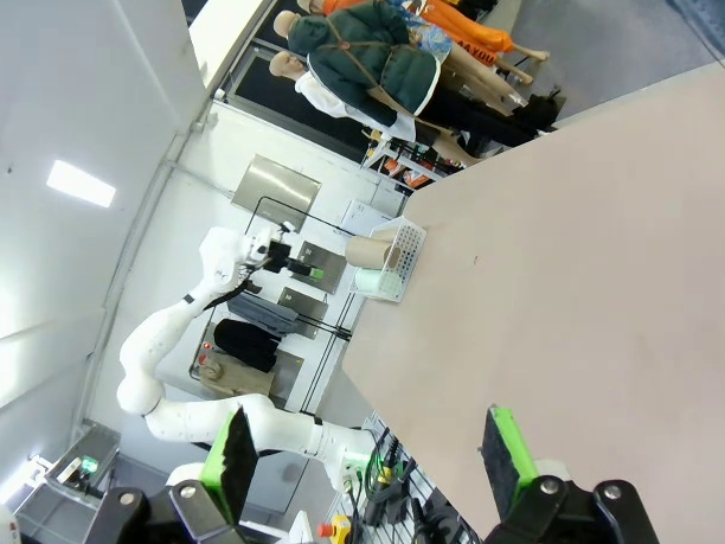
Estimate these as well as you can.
Using depth, how far is the spot at (19, 160) from the spot at (479, 332)?
=> 230.9 cm
in the picture how much farther away the spot at (19, 160) is than the spot at (688, 313)
=> 135.2 cm
Which is the closer of the two, the spot at (578, 390) or the spot at (479, 332)?
=> the spot at (578, 390)
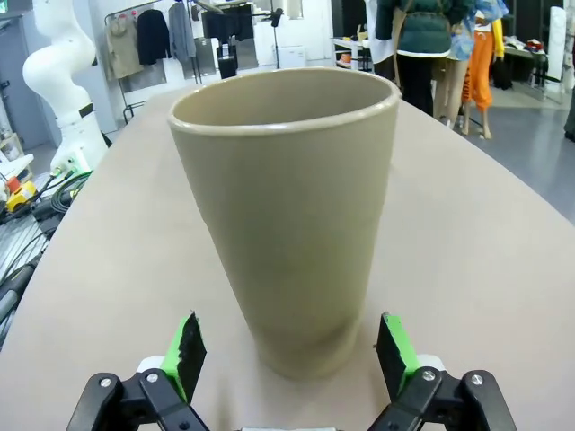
Using depth, how far is the spot at (144, 325) from the spot at (103, 235)?
=> 15.2 cm
in the picture how much farther away the spot at (103, 235) is than the spot at (144, 325)
=> 9.8 cm
Which is the closer of the two, the spot at (62, 127) or the spot at (235, 135)?
=> the spot at (235, 135)
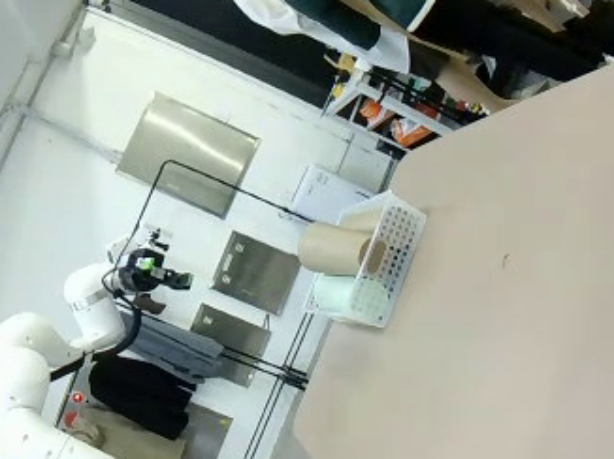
Using depth, how far is the spot at (402, 375) from the spot at (149, 12)?
=> 421.3 cm
in the picture how much farther away the spot at (12, 147) is than the spot at (477, 196)
=> 337.9 cm
Which is the closer of the two, the spot at (402, 375) or the spot at (575, 260)?
=> the spot at (575, 260)
